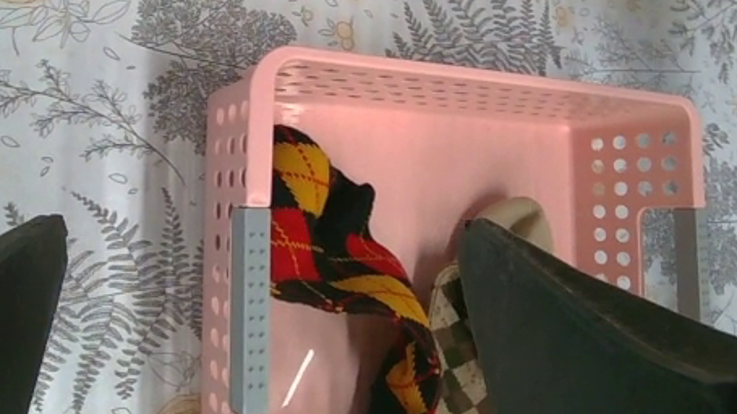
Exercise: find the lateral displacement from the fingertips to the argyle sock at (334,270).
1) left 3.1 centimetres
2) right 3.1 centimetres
2
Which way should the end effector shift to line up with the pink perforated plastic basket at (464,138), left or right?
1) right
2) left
1
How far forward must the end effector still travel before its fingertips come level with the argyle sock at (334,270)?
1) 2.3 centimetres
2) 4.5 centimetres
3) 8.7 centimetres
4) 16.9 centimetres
3
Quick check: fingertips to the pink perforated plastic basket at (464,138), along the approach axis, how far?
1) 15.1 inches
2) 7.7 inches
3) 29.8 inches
2
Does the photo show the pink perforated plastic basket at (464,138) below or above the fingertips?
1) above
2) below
1
